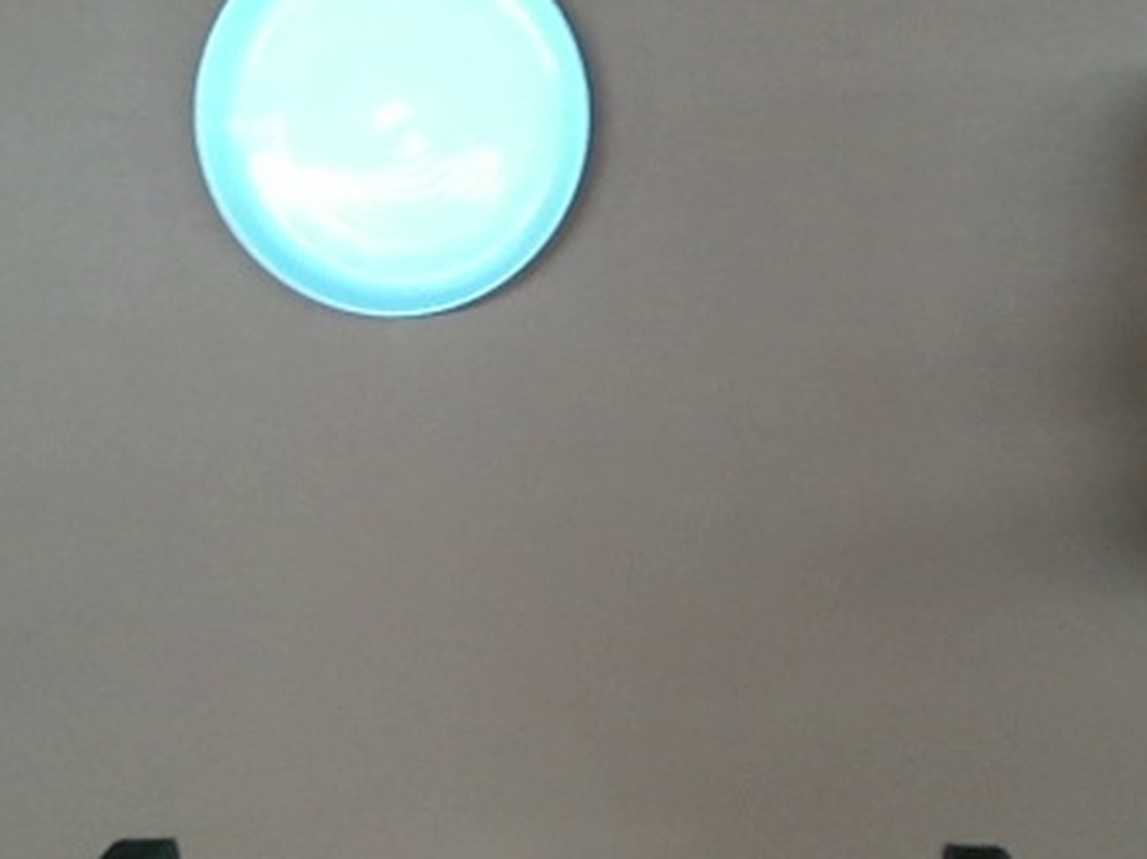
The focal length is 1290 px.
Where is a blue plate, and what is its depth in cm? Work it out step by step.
Position in the image: (389, 84)
Opposite edges: (197, 114), (588, 114)
Size in pixels = 588 - 197 = 391 px
Actual size ≈ 18.7 cm
Distance = focal length × actual size / size in pixels = 1290 × 18.7 / 391 = 61.7 cm
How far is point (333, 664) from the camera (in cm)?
66.0
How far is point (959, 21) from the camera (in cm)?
60.5
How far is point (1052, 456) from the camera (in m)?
0.633
